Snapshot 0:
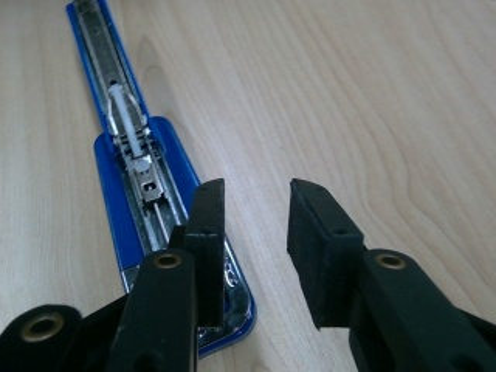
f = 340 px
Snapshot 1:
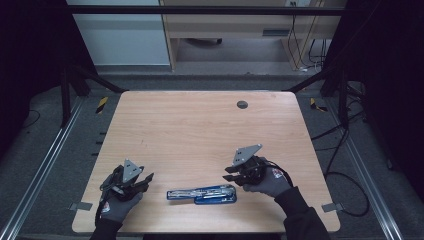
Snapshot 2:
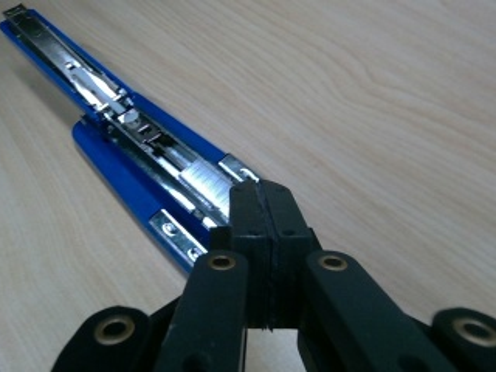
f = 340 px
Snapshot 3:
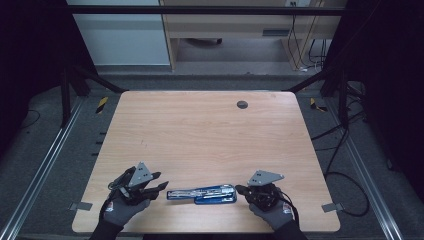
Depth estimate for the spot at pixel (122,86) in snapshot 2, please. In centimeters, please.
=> 17.3 cm from the camera.
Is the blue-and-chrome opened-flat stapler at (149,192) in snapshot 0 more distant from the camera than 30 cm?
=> No
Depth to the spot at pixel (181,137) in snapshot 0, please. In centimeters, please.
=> Roughly 21.0 cm from the viewpoint.
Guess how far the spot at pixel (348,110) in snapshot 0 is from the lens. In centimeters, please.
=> Around 22.8 cm.
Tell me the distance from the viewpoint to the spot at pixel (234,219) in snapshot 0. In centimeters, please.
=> About 19.0 cm.
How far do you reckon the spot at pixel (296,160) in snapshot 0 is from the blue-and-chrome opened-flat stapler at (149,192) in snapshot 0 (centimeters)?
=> They're about 9.4 cm apart.
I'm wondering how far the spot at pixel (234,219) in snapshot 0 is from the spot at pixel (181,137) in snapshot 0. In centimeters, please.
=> About 6.3 cm, straight-line.
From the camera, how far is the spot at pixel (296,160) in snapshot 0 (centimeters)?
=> Approximately 20.9 cm.
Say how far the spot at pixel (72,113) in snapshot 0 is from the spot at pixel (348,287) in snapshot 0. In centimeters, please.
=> ~20.5 cm
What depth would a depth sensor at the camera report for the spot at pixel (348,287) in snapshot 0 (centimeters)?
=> Maybe 7.4 cm.
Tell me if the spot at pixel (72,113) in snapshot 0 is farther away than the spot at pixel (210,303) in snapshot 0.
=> Yes
